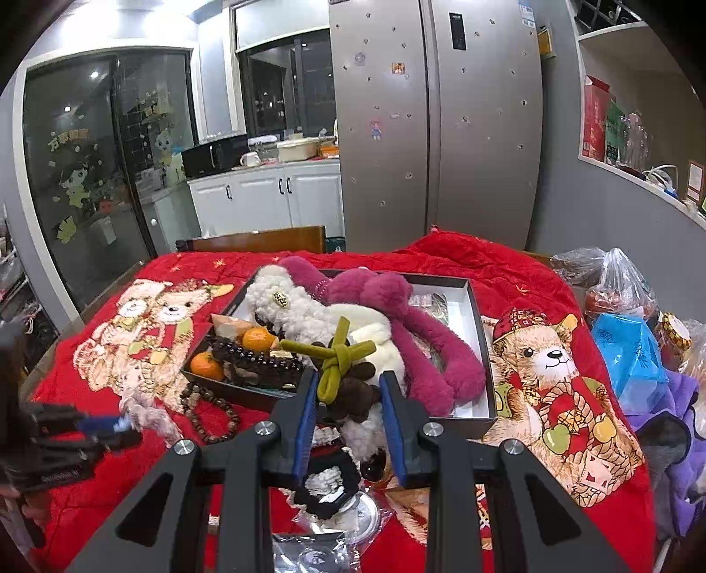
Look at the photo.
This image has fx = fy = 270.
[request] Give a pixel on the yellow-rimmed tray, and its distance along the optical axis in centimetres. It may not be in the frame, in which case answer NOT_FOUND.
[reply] NOT_FOUND
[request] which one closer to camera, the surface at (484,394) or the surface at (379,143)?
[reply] The surface at (484,394).
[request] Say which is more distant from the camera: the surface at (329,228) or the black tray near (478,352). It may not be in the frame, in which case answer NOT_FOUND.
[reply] The surface at (329,228).
